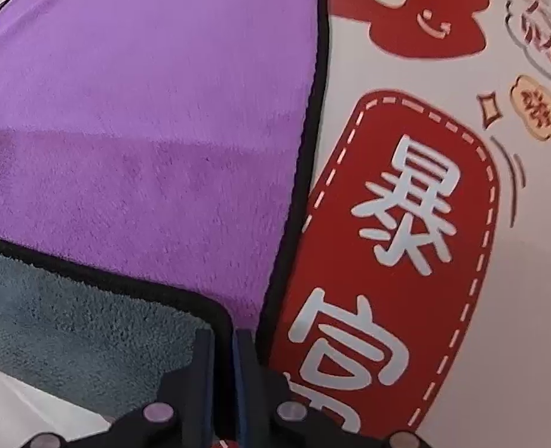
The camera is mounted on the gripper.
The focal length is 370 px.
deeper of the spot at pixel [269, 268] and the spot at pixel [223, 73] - The spot at pixel [223, 73]
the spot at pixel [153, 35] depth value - 20.0cm
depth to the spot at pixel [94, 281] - 14.0cm
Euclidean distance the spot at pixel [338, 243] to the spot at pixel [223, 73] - 11.1cm
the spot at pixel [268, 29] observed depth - 20.2cm
